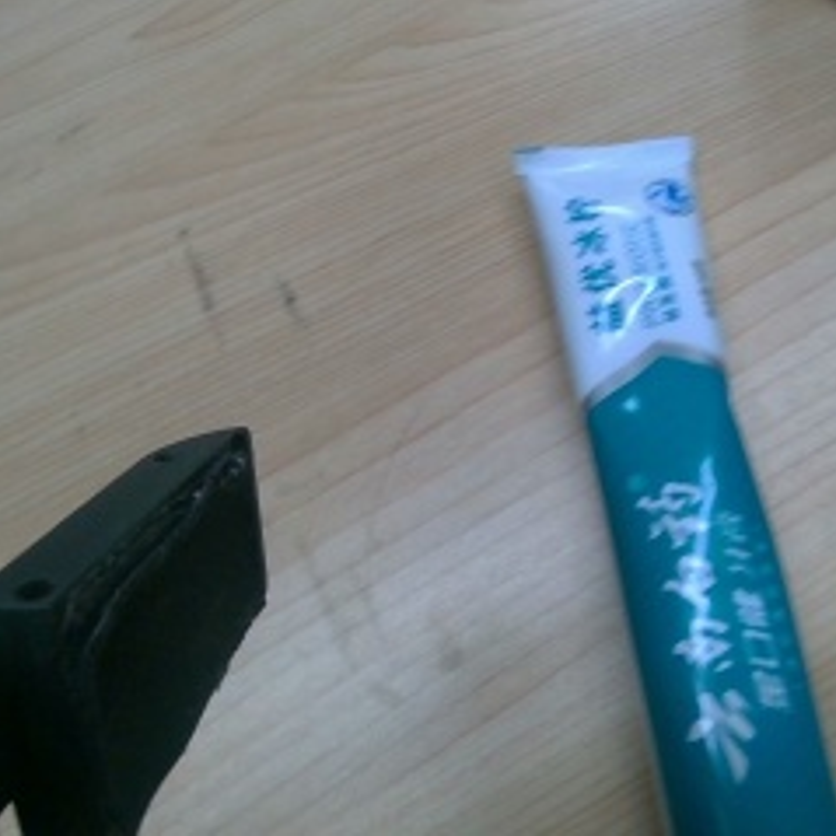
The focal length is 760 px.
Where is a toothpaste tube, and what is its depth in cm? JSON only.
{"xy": [732, 718], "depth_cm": 13.4}
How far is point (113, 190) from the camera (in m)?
0.22
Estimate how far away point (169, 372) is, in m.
0.20
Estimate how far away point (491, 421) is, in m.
0.18
